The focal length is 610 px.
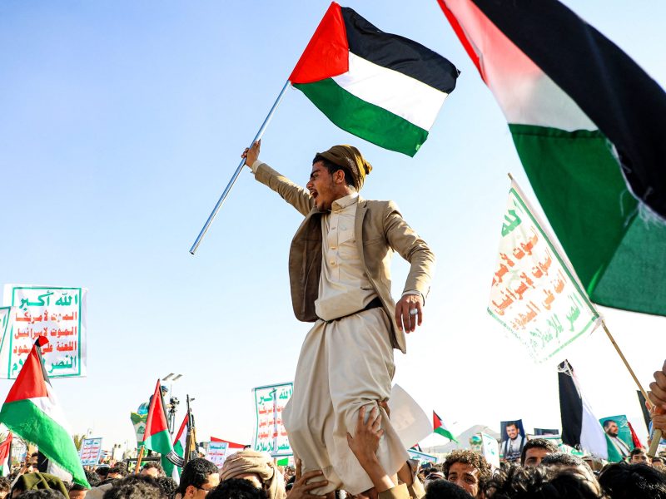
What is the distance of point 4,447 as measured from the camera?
13602mm

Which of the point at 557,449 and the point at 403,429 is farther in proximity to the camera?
the point at 557,449

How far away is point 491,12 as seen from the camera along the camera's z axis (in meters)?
2.23

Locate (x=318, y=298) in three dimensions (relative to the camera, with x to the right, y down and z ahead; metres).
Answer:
(-0.09, 0.29, 3.58)

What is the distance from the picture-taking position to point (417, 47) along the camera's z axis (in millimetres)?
5293

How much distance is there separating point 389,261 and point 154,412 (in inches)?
360

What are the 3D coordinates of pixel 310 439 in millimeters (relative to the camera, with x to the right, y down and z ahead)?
(-118, 977, 3127)

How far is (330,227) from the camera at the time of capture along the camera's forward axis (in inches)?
147

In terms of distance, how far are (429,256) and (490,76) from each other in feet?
4.08

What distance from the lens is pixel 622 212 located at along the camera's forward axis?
189cm

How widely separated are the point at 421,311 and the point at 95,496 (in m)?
3.07

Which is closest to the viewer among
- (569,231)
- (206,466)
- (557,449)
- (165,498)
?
(569,231)

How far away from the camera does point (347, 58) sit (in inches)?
216

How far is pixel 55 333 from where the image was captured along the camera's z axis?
9.69 metres

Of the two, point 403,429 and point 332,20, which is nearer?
point 403,429

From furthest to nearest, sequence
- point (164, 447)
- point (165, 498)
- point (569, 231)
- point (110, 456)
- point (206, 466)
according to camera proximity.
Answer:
point (110, 456) > point (164, 447) > point (206, 466) > point (165, 498) > point (569, 231)

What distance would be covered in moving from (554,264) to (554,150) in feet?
14.1

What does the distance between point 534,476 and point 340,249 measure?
1761 mm

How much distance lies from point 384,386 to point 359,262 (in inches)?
29.7

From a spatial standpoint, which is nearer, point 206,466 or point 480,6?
point 480,6

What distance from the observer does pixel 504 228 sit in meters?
6.51

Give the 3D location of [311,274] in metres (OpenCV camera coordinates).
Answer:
(-0.13, 0.15, 3.74)

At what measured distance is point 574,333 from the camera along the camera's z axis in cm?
582
